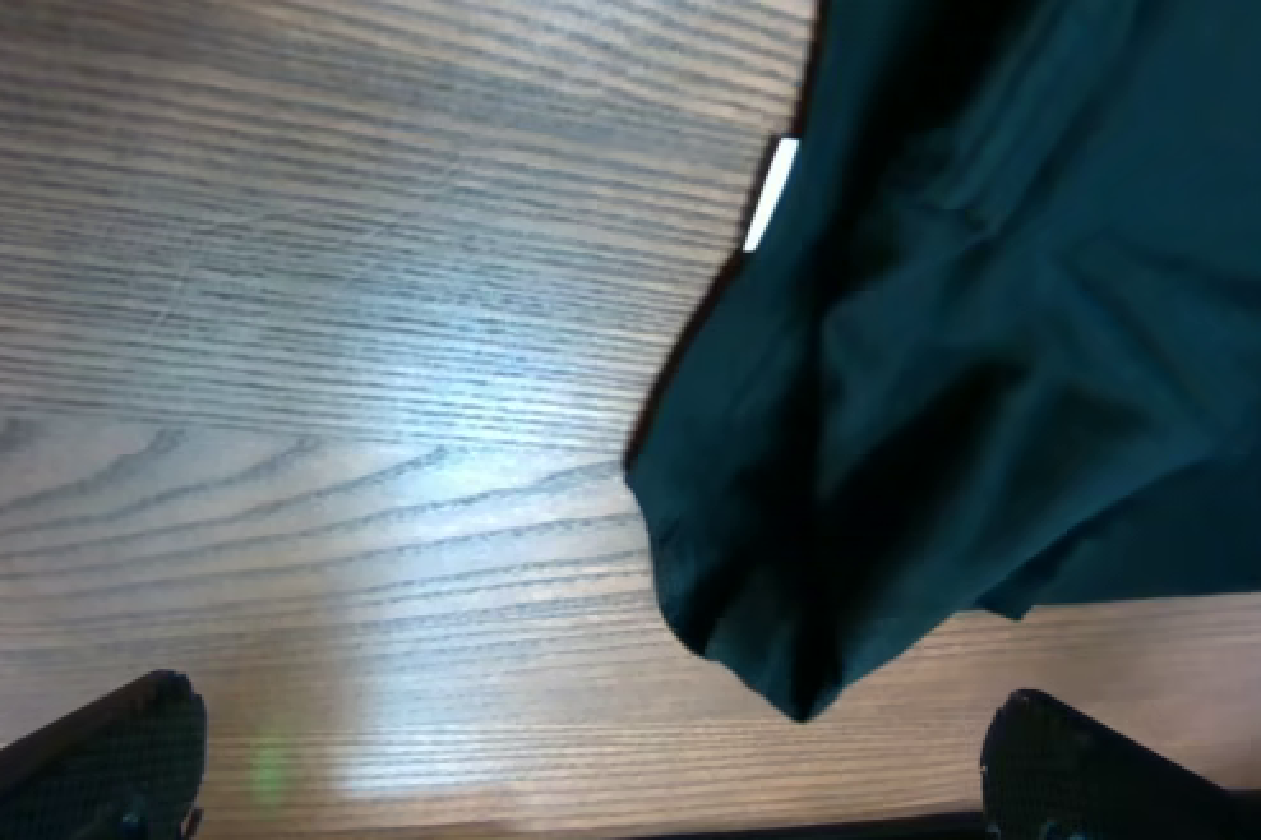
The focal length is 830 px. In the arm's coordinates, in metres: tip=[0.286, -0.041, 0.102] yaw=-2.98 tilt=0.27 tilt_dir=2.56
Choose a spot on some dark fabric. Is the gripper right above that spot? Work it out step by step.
Dark fabric: pixel (1075, 269)
Spot straight below the gripper: (499, 278)
Error right in the picture: about 0.150 m
Error up in the picture: about -0.010 m
Picture right, in the arm's axes = (cos(yaw), sin(yaw)) = (cos(-2.98), sin(-2.98)) = (-0.987, -0.161)
Picture up, in the arm's axes = (-sin(yaw), cos(yaw)) = (0.161, -0.987)
Move = error right * picture right + error up * picture up = 0.150 * (-0.987, -0.161) + (-0.010) * (0.161, -0.987) = (-0.150, -0.014) m
Target = tip + move = (0.286, -0.041) + (-0.150, -0.014) = (0.136, -0.055) m
Distance to move = sqrt((-0.150)^2 + (-0.014)^2) = 0.151 m
Lined up (within 0.02 m)? 0.151 >= 0.02, so no
